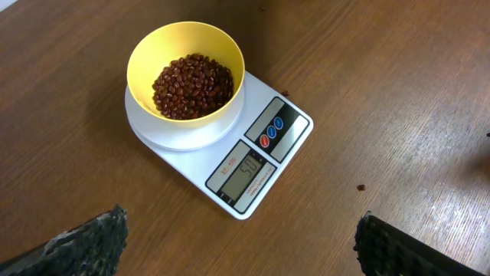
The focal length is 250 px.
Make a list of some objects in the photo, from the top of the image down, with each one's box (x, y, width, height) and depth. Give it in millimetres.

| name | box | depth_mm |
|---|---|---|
| yellow bowl | [127, 21, 118, 106] | 284 |
| white digital kitchen scale | [125, 73, 188, 146] | 290 |

